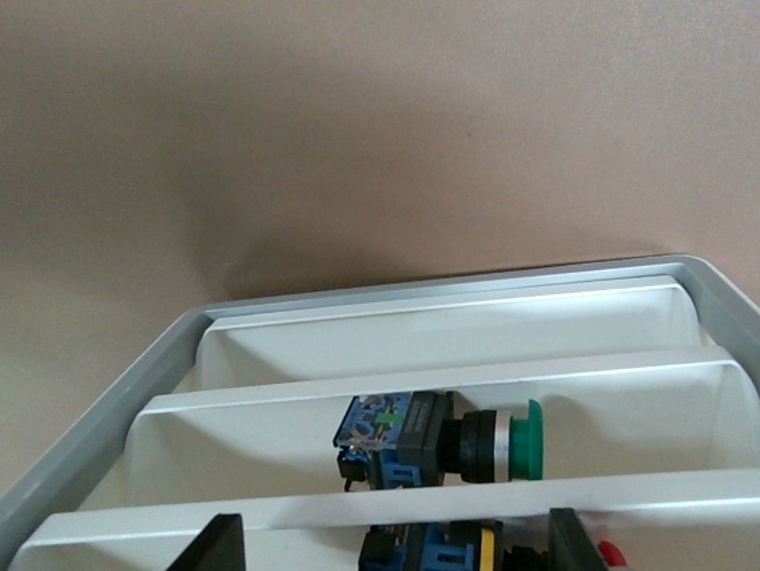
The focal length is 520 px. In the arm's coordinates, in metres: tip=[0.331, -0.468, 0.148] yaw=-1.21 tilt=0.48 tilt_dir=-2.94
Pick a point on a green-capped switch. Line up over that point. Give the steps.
Green-capped switch: pixel (454, 443)
Going straight down, the gripper lands at: (399, 522)
Offset right in the picture ≈ 0.016 m
Offset up in the picture ≈ -0.005 m, after correcting for the viewing angle (in raw pixels, the point is above the landing spot)
Picture right, in the arm's axes = (cos(yaw), sin(yaw)) = (cos(-1.21), sin(-1.21)) = (0.353, -0.936)
Picture up, in the arm's axes = (-sin(yaw), cos(yaw)) = (0.936, 0.353)
Move = offset right · picture right + offset up · picture up = 0.016 · (0.353, -0.936) + (-0.005) · (0.936, 0.353) = (0.001, -0.017) m
Target = tip + move = (0.331, -0.468) + (0.001, -0.017) = (0.332, -0.485) m
Length of the move = √(0.001² + (-0.017)²) = 0.017 m
Already lined up (within 0.02 m)? 0.017 < 0.02, so yes
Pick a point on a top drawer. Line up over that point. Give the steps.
Top drawer: pixel (162, 519)
Going straight down, the gripper lands at: (399, 522)
Offset right in the picture ≈ -0.078 m
Offset up in the picture ≈ -0.003 m
Picture right, in the arm's axes = (cos(yaw), sin(yaw)) = (cos(-1.21), sin(-1.21)) = (0.353, -0.936)
Picture up, in the arm's axes = (-sin(yaw), cos(yaw)) = (0.936, 0.353)
Move = offset right · picture right + offset up · picture up = -0.078 · (0.353, -0.936) + (-0.003) · (0.936, 0.353) = (-0.030, 0.072) m
Target = tip + move = (0.331, -0.468) + (-0.030, 0.072) = (0.301, -0.396) m
Length of the move = √((-0.030)² + 0.072²) = 0.078 m
Already lined up (within 0.02 m)? 0.078 ≥ 0.02, so no
